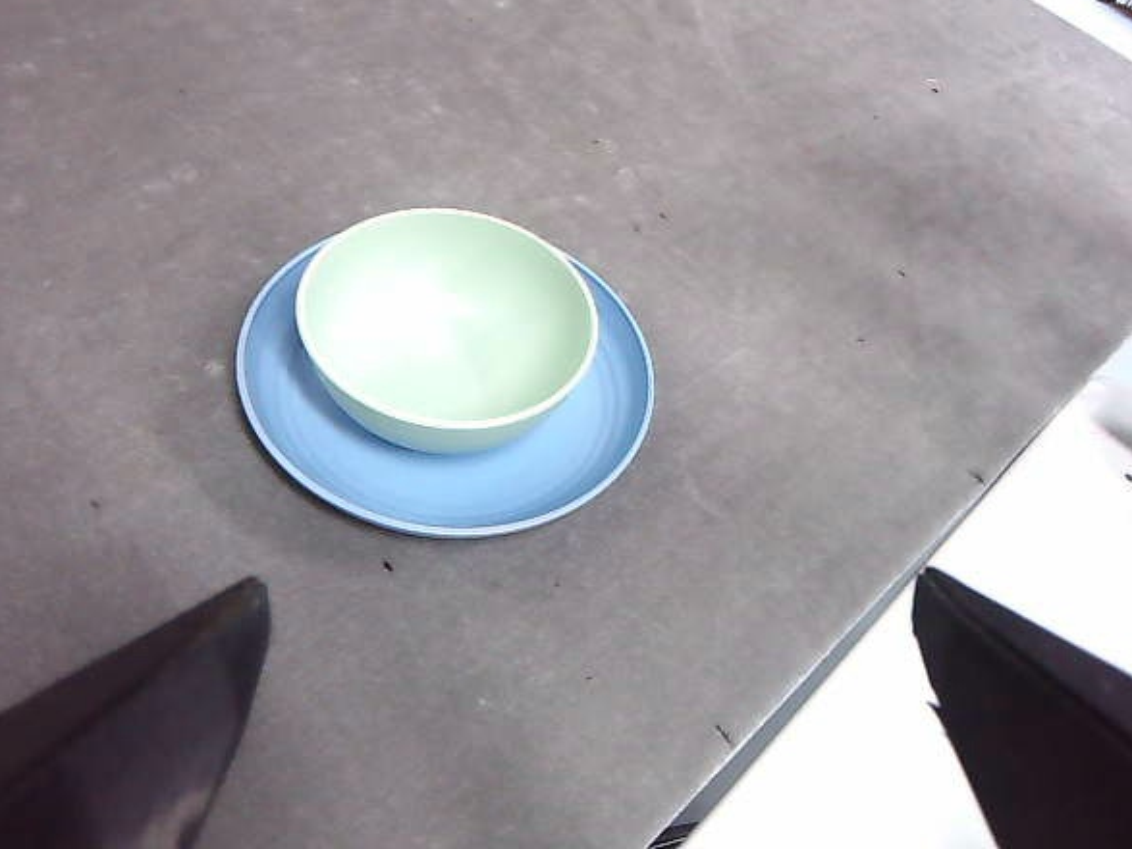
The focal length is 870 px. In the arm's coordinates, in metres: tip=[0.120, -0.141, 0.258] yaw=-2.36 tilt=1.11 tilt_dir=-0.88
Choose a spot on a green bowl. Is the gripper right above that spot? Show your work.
Green bowl: at (450, 327)
Where the gripper would land: below the image
Error right in the image ~ -0.039 m
Error up in the image ~ 0.281 m
Image right, in the arm's axes = (cos(yaw), sin(yaw)) = (cos(-2.36), sin(-2.36)) = (-0.710, -0.704)
Image up, in the arm's axes = (-sin(yaw), cos(yaw)) = (0.704, -0.710)
Move = error right * image right + error up * image up = -0.039 * (-0.710, -0.704) + 0.281 * (0.704, -0.710) = (0.226, -0.172) m
New position = tip + move = (0.120, -0.141) + (0.226, -0.172) = (0.346, -0.313) m
Distance to move = sqrt(0.226**2 + (-0.172)**2) = 0.284 m
Lined up (within 0.02 m)? 0.284 >= 0.02, so no
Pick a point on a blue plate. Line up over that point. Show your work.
Blue plate: at (523, 483)
Where the gripper would land: below the image
Error right in the image ~ 0.006 m
Error up in the image ~ 0.185 m
Image right, in the arm's axes = (cos(yaw), sin(yaw)) = (cos(-2.36), sin(-2.36)) = (-0.710, -0.704)
Image up, in the arm's axes = (-sin(yaw), cos(yaw)) = (0.704, -0.710)
Move = error right * image right + error up * image up = 0.006 * (-0.710, -0.704) + 0.185 * (0.704, -0.710) = (0.126, -0.136) m
New position = tip + move = (0.120, -0.141) + (0.126, -0.136) = (0.246, -0.277) m
Distance to move = sqrt(0.126**2 + (-0.136)**2) = 0.185 m
Lined up before moving (within 0.02 m)? 0.185 >= 0.02, so no
